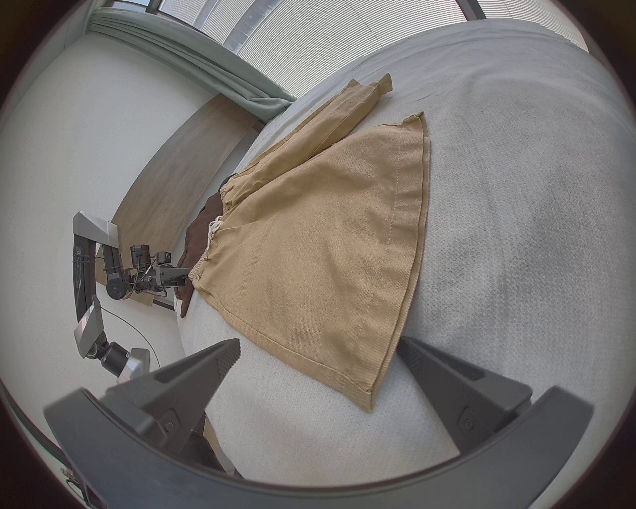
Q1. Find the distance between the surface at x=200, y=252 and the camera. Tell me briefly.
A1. It's about 0.444 m away.

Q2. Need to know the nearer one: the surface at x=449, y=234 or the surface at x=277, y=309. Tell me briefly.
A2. Pretty sure it's the surface at x=449, y=234.

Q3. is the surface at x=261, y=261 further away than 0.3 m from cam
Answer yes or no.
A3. no

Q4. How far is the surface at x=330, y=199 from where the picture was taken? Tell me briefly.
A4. It's about 0.157 m away.

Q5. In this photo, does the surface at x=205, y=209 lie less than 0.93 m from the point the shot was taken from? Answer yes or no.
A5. yes

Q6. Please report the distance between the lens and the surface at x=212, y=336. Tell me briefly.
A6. Close to 0.227 m.

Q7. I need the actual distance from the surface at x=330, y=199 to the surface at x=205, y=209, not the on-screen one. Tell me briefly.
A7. Estimated: 0.578 m.

